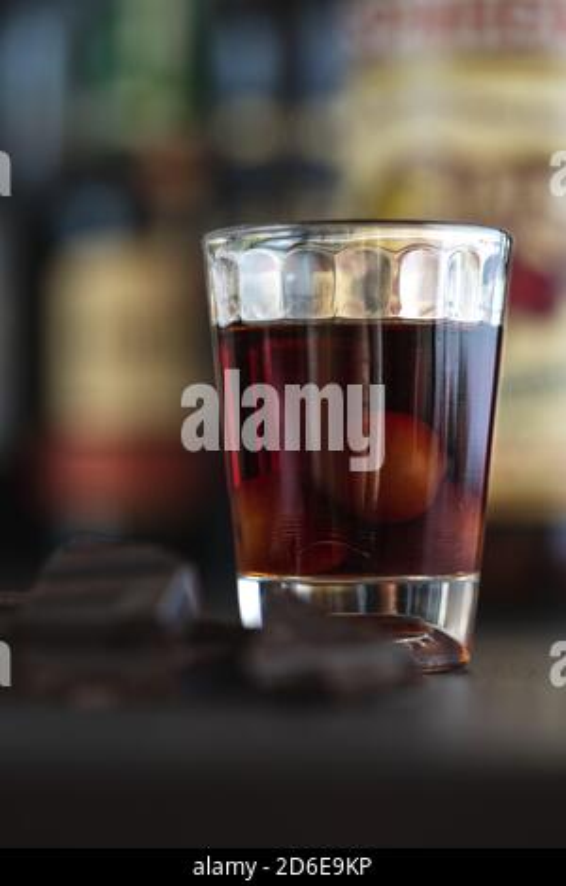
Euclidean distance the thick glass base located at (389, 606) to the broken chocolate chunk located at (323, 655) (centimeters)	4.7
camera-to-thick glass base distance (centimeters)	45.4
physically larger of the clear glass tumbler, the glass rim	clear glass tumbler
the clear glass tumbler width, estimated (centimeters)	4.4
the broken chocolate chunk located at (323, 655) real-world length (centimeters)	2.5
